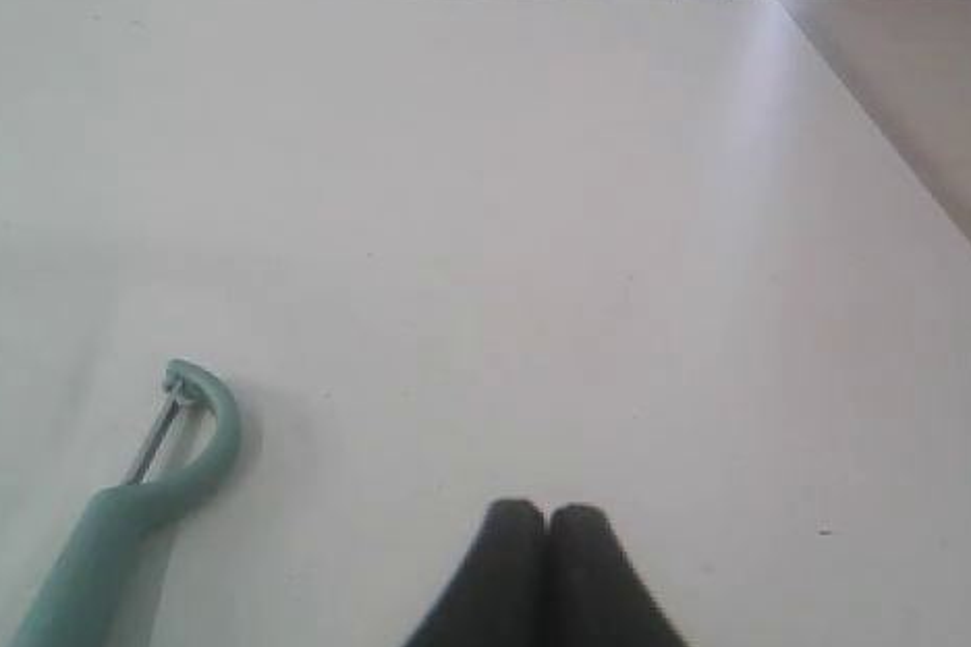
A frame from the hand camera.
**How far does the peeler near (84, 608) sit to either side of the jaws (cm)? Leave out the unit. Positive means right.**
-11.8

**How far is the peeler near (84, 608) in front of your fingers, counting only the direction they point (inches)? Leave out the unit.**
4.8

